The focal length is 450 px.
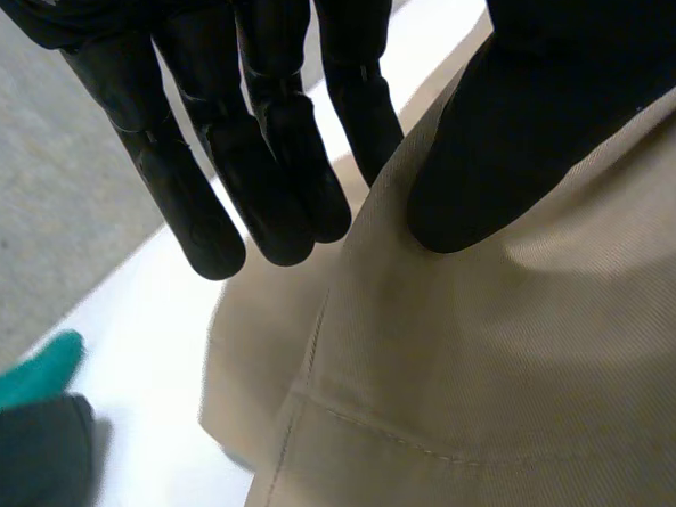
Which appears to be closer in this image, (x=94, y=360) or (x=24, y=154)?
(x=94, y=360)

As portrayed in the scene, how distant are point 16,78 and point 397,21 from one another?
1.694 ft

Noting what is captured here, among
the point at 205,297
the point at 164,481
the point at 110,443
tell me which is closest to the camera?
the point at 164,481

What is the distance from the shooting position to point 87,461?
0.217 metres

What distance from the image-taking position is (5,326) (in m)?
0.489

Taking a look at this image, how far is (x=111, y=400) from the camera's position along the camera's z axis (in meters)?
0.281

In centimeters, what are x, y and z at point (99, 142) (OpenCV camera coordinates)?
(-28.1, -13.1, 52.7)

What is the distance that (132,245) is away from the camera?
1.830 ft

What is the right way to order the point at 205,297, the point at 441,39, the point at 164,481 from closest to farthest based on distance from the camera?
1. the point at 164,481
2. the point at 205,297
3. the point at 441,39

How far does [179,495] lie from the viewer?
7.29 inches

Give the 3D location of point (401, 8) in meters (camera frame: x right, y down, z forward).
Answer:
(0.108, -0.416, 0.766)

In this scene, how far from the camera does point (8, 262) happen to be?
0.485 metres

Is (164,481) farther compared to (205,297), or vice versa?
(205,297)

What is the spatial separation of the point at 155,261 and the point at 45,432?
274mm

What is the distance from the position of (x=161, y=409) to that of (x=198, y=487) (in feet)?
0.232

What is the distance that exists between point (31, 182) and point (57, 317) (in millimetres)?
156

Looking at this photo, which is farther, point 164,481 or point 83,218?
point 83,218

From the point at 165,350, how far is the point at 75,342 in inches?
5.08

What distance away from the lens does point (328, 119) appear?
0.486m

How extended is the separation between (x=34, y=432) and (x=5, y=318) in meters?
0.368

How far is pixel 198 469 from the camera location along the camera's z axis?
19.0 cm

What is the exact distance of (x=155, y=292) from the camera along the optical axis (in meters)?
0.389

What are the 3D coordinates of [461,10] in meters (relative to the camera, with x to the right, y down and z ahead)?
(0.140, -0.277, 0.514)
